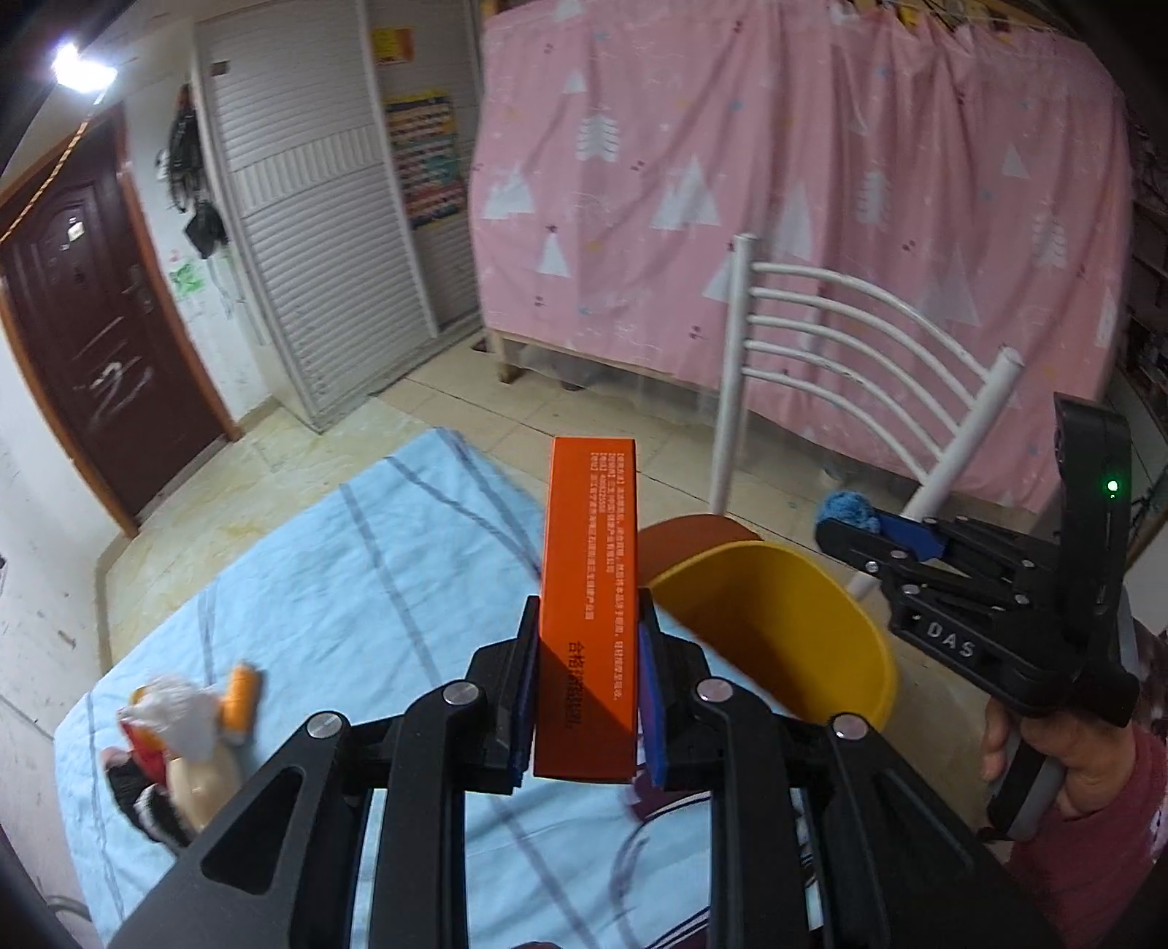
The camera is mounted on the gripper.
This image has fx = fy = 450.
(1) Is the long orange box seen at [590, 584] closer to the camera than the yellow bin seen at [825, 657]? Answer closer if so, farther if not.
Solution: closer
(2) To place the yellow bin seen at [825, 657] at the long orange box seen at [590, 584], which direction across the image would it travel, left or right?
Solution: left
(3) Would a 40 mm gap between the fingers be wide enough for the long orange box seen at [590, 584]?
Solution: yes
